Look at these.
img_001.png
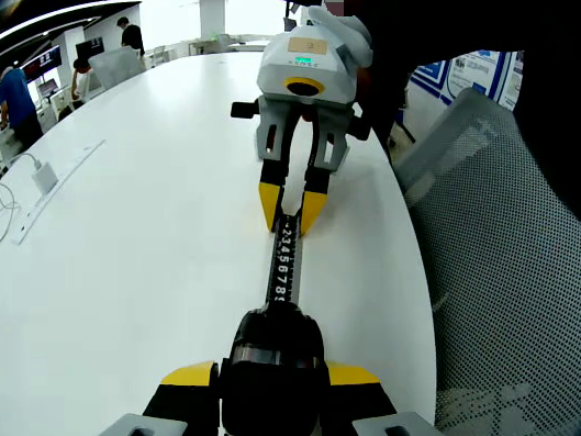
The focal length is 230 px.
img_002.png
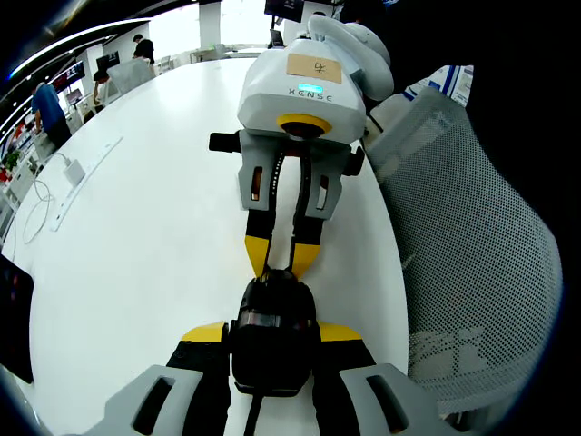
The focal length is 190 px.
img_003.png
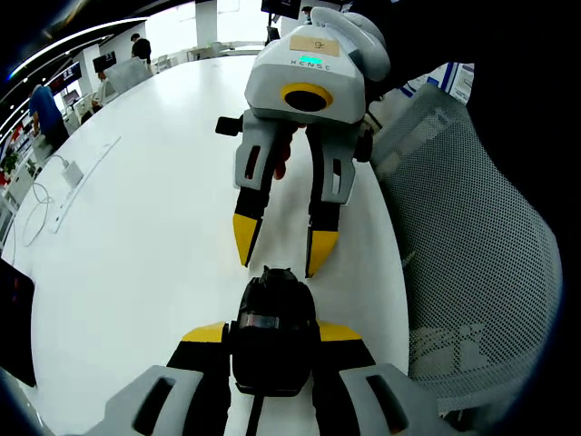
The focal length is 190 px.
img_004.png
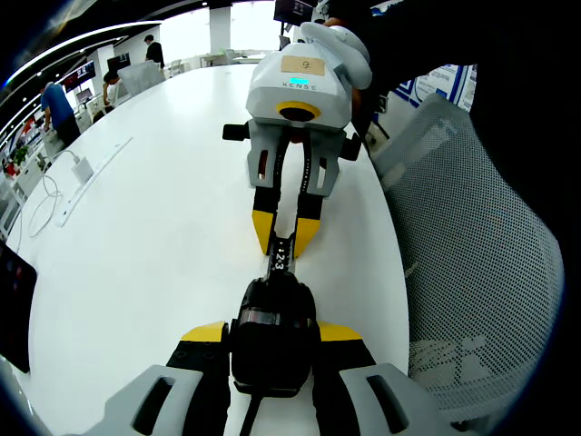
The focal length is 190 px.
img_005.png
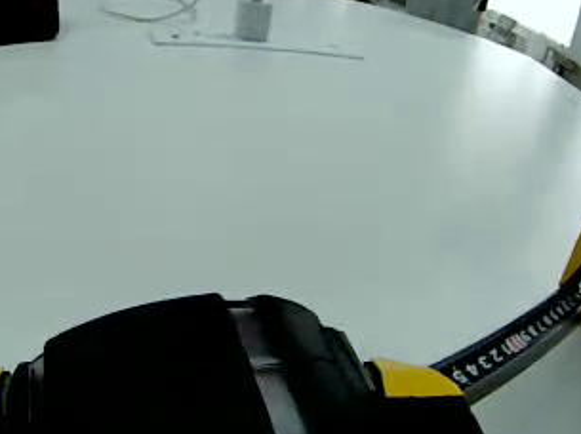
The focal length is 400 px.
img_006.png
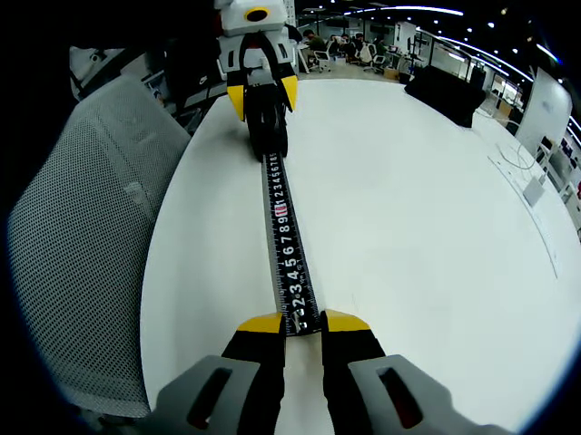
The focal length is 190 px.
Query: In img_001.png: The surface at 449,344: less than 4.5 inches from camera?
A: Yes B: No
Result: B
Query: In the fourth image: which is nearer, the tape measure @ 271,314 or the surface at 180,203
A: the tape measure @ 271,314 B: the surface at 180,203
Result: A
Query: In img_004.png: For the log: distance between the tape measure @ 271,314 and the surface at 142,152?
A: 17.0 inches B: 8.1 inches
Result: A
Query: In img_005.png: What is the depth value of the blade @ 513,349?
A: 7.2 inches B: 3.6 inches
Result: A
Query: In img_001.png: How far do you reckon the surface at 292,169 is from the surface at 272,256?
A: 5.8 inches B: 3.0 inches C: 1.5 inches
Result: A
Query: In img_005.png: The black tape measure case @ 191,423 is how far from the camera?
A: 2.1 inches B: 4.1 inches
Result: A
